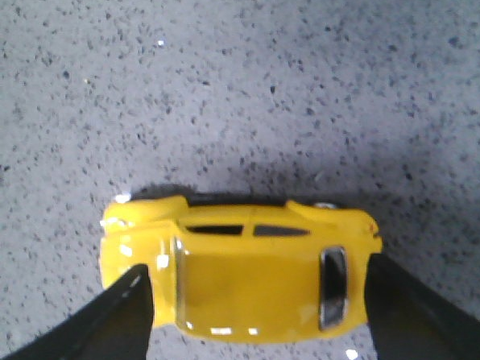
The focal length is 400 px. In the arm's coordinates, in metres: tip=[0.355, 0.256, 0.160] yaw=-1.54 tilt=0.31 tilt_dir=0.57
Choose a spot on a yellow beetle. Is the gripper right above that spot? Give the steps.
Yellow beetle: pixel (251, 274)
Spot straight below the gripper: (268, 282)
Offset right in the image ≈ -0.005 m
Offset up in the image ≈ 0.003 m
Image right, in the arm's axes = (cos(yaw), sin(yaw)) = (cos(-1.54), sin(-1.54)) = (0.031, -1.000)
Image up, in the arm's axes = (-sin(yaw), cos(yaw)) = (1.000, 0.031)
Move = offset right × image right + offset up × image up = -0.005 × (0.031, -1.000) + 0.003 × (1.000, 0.031) = (0.003, 0.005) m
Target = tip + move = (0.355, 0.256) + (0.003, 0.005) = (0.358, 0.261) m
Distance to move = √(0.003² + 0.005²) = 0.006 m
Lined up (within 0.02 m)? 0.006 < 0.02, so yes
